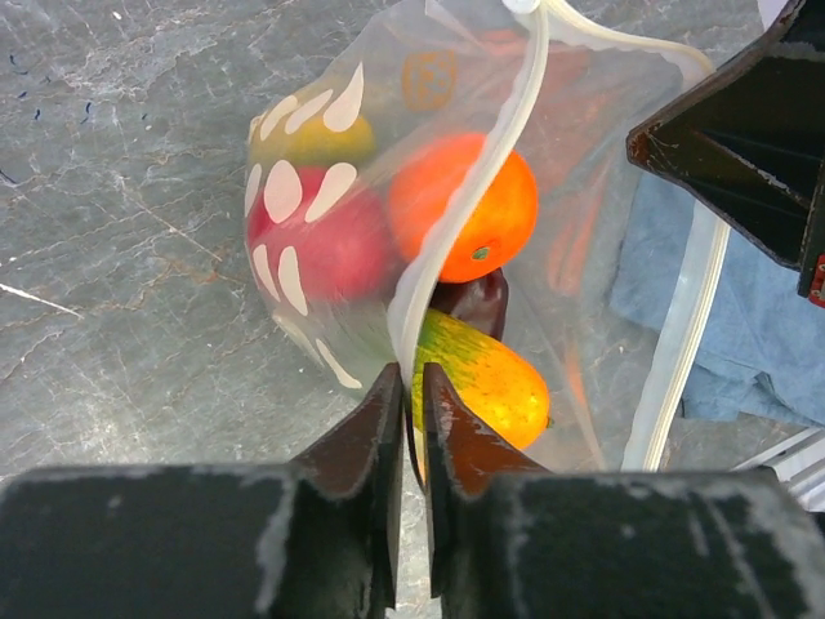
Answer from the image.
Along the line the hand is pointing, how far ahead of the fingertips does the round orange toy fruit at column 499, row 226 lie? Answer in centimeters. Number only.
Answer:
9.8
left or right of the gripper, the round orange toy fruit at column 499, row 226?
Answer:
right
